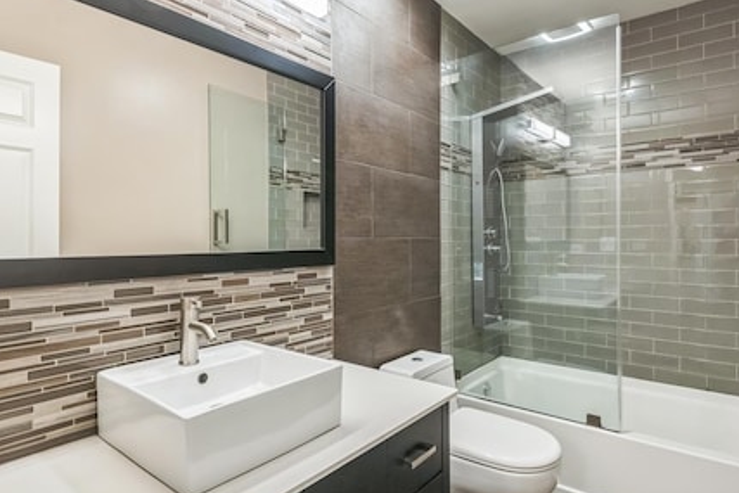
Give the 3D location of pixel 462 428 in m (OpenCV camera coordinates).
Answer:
(0.38, 0.75, 1.96)

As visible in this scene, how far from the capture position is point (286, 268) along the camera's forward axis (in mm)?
1602

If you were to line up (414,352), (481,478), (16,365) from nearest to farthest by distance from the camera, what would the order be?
(16,365), (481,478), (414,352)

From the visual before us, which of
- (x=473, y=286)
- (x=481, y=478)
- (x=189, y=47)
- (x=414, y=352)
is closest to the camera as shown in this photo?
(x=189, y=47)

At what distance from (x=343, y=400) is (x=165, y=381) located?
0.48 metres

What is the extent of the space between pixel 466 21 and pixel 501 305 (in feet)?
5.42

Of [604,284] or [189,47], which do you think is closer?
[189,47]

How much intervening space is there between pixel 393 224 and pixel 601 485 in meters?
1.48

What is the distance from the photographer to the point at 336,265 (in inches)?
71.5

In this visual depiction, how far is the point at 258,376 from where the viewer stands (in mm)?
1336

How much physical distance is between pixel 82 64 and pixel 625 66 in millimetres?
2828

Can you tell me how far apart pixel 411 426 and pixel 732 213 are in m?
2.31

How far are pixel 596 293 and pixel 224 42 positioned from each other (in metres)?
2.22

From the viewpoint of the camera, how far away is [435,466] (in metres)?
1.33

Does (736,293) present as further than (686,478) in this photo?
Yes

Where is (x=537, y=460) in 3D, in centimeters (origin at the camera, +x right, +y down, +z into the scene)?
(60, 77, 171)

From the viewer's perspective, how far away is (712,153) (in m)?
2.57

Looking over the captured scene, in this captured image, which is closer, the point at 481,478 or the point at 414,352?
the point at 481,478

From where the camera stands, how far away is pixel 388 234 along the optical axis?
2.09 m

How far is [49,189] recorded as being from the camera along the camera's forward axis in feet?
3.43

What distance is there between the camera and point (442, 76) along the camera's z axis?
253 cm

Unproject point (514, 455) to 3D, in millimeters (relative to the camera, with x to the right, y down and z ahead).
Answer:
(524, 759, 1737)

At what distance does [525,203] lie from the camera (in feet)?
9.45
